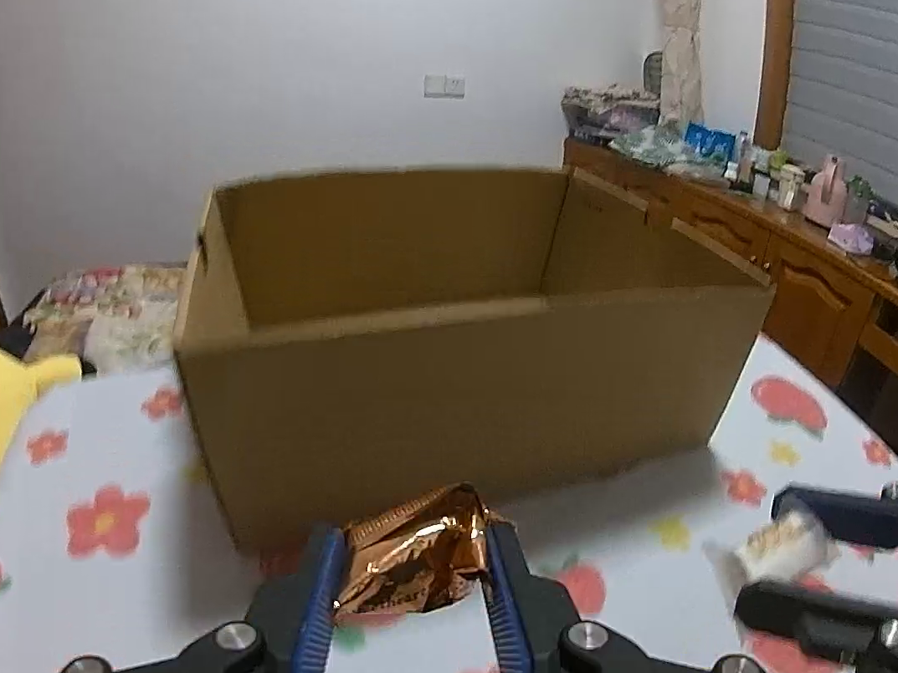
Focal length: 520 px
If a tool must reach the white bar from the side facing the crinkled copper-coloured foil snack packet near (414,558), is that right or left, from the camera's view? left
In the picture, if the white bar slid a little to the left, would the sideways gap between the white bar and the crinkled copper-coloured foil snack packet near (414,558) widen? no
